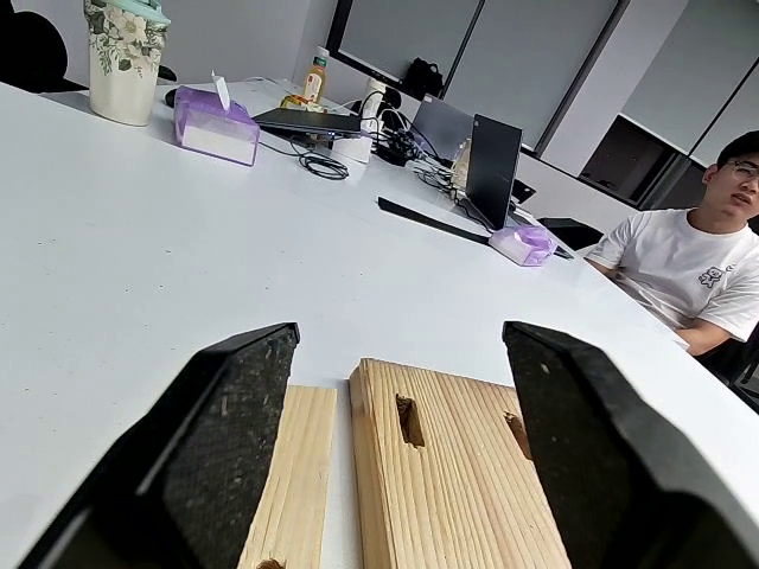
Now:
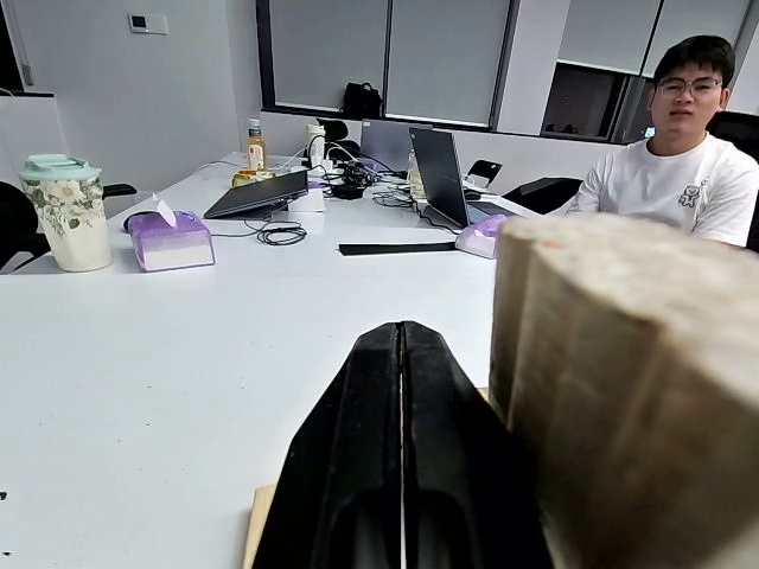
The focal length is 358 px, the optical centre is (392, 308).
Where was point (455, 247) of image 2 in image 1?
[488, 242]
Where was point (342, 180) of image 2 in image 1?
[387, 144]
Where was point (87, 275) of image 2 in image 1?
[118, 126]
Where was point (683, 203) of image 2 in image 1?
[702, 281]
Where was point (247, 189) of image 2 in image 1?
[294, 113]
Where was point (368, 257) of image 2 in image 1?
[404, 220]
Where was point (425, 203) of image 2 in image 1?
[462, 195]
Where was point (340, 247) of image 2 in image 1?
[380, 200]
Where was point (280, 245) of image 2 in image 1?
[320, 176]
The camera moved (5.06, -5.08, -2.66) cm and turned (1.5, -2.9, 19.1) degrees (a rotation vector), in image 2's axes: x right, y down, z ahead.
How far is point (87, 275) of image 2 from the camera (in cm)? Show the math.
Same point in image 1: (118, 126)
Lens distortion: small
With the camera's turn undone = (118, 126) rotated by (-1.5, 2.9, -19.1) degrees = (108, 236)
Disparity in y = 236 - 275 = -39 px
Pixels from centre = 236 - 308 = -72 px
Depth = (focal length * move down - pixels from centre * move ahead) / disparity = (358 * (-5.08) - (-72) * (-2.66)) / (-39) = (-1818.64 - 191.52) / (-39) = -2010.16 / (-39) = 51.5 cm
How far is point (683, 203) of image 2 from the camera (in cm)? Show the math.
Same point in image 1: (702, 281)
Lens distortion: small
With the camera's turn undone = (702, 281) rotated by (-1.5, 2.9, -19.1) degrees = (707, 182)
Disparity in x = 707 - 683 = 24 px
Pixels from centre = 707 - 392 = 315 px
Depth = (focal length * move right - pixels from centre * move ahead) / disparity = (358 * 5.06 - 315 * (-2.66)) / 24 = (1811.48 - (-837.9)) / 24 = 2649.38 / 24 = 110.4 cm
